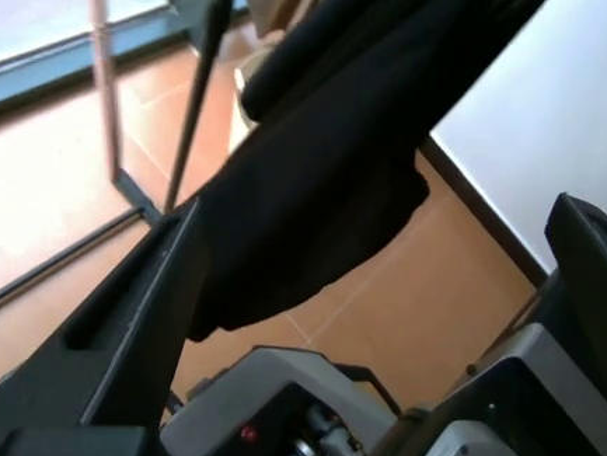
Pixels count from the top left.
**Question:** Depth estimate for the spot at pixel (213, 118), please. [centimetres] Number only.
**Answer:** 141.3

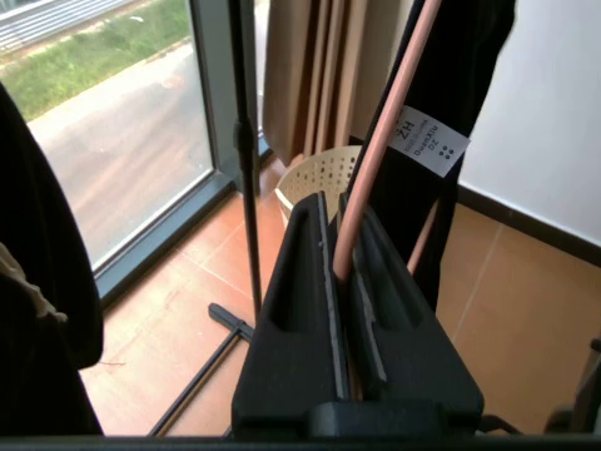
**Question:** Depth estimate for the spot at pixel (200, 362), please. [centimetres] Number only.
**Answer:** 118.0

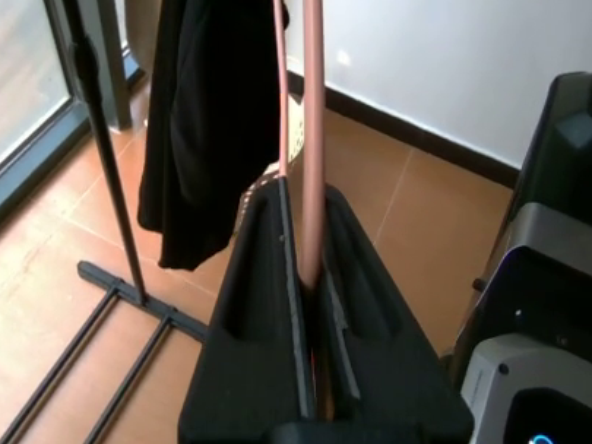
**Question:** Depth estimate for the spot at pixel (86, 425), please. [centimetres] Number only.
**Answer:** 104.3

